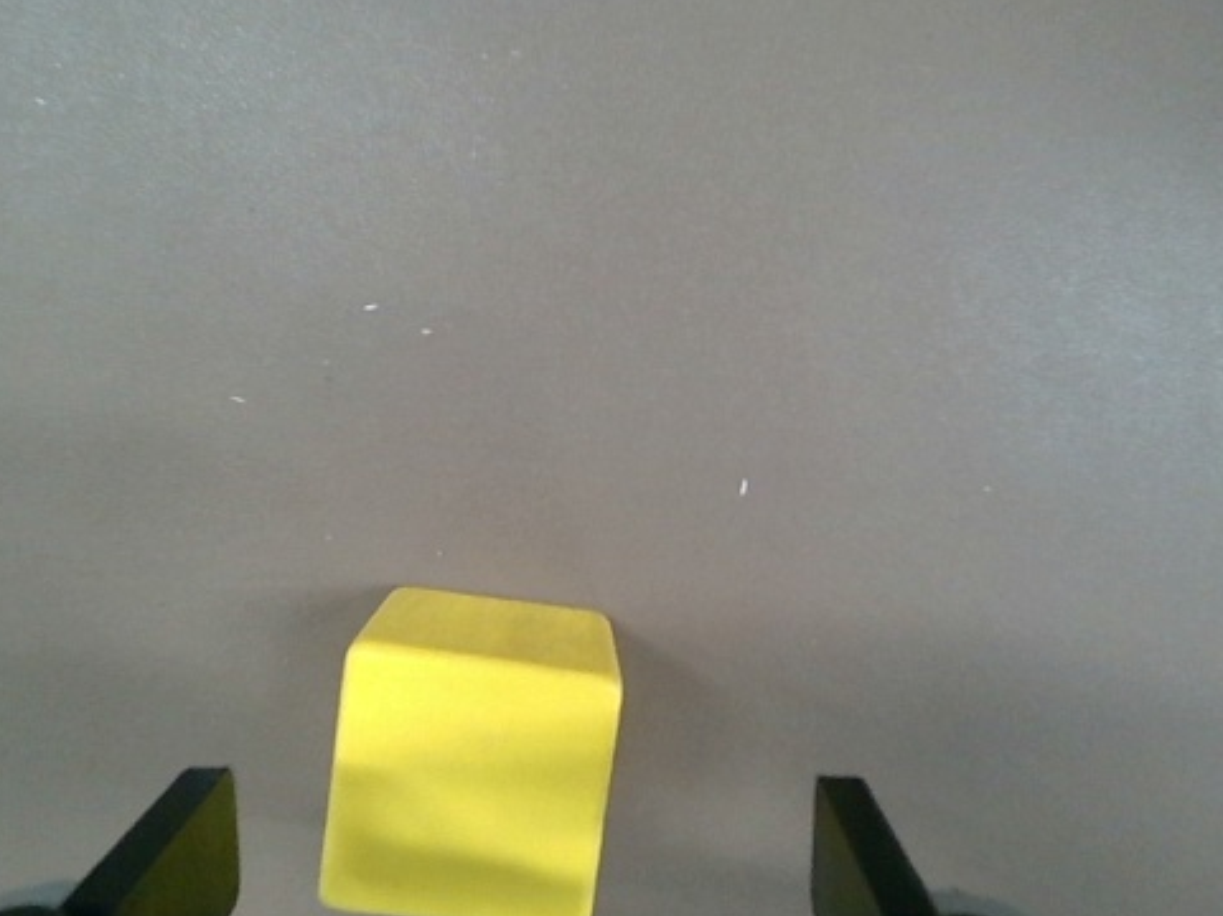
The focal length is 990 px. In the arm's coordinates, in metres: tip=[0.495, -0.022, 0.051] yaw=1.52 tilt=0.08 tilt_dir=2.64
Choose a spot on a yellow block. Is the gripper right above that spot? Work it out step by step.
Yellow block: at (481, 703)
Where the gripper would land: (534, 781)
Error right in the picture ≈ -0.009 m
Error up in the picture ≈ 0.014 m
Picture right, in the arm's axes = (cos(yaw), sin(yaw)) = (cos(1.52), sin(1.52)) = (0.051, 0.999)
Picture up, in the arm's axes = (-sin(yaw), cos(yaw)) = (-0.999, 0.051)
Move = error right × picture right + error up × picture up = -0.009 × (0.051, 0.999) + 0.014 × (-0.999, 0.051) = (-0.014, -0.008) m
Target = tip + move = (0.495, -0.022) + (-0.014, -0.008) = (0.481, -0.030) m
Distance to move = √((-0.014)² + (-0.008)²) = 0.016 m
Lined up (within 0.02 m)? 0.016 < 0.02, so yes
